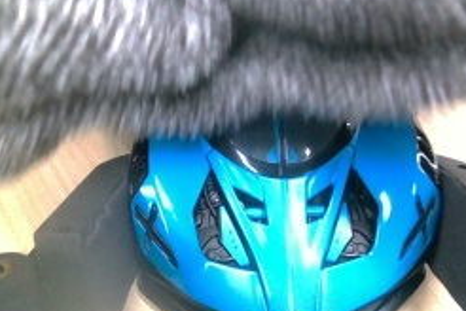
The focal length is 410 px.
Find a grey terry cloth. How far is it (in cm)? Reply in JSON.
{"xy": [91, 31], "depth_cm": 6.0}
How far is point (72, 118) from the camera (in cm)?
6.8
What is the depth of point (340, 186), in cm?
7.6
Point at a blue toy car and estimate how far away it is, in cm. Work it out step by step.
Pixel: (286, 207)
Edges: (135, 233), (434, 233)
Size in the image = 434 - 135 = 299 px
Actual size ≈ 5.6 cm
Distance from the camera = focal length × actual size / size in the image = 410 × 5.6 / 299 = 7.7 cm
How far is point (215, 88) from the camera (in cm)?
7.5
